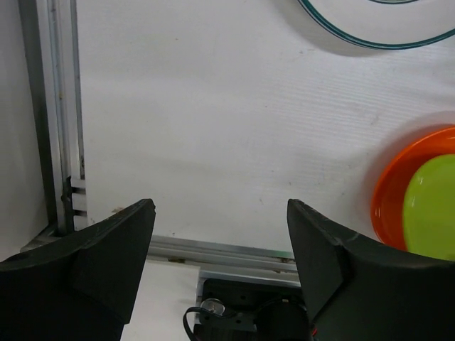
The gap between the jaw tips and the glossy orange plate at (386, 212) is about twenty-two centimetres.
Measured against the claw, the green plate at (429, 207) lies right.
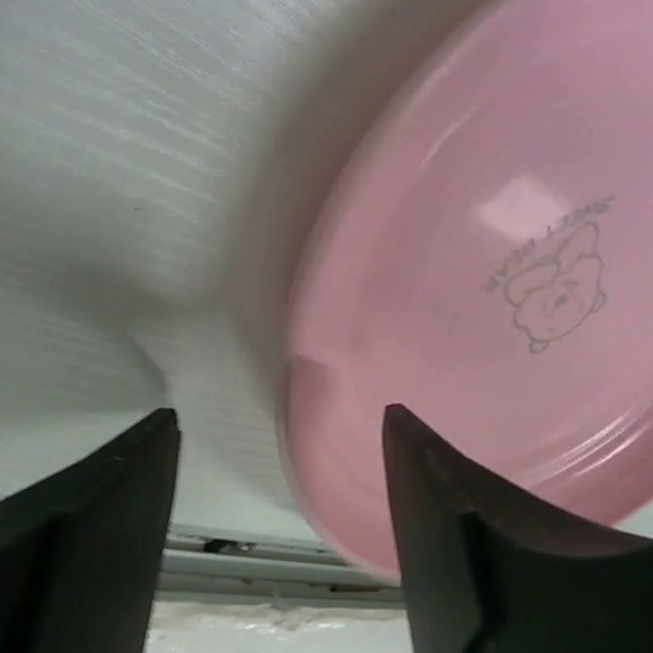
The gap between the jaw tips and the pink plate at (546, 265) is about nine centimetres.
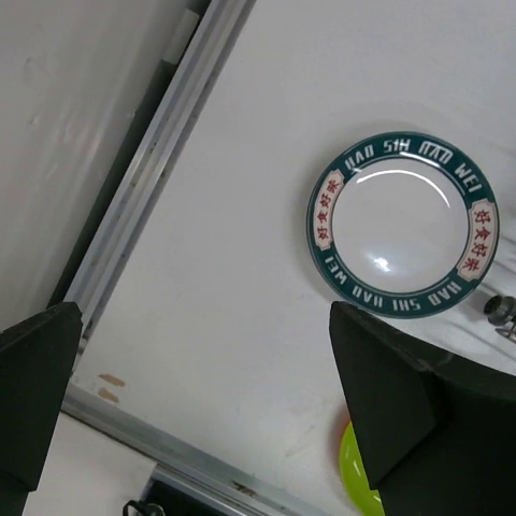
The gap between the jaw tips and the lime green plate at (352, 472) is about forty centimetres.
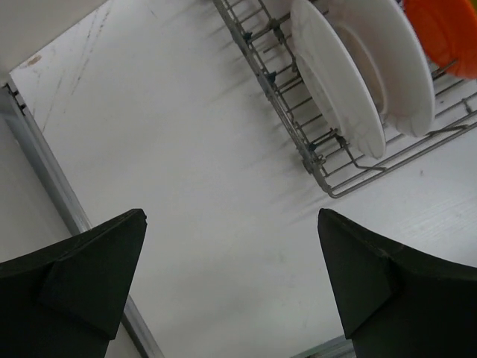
The gap between the jaw tips and the white plate at (318, 45) is about twenty centimetres.
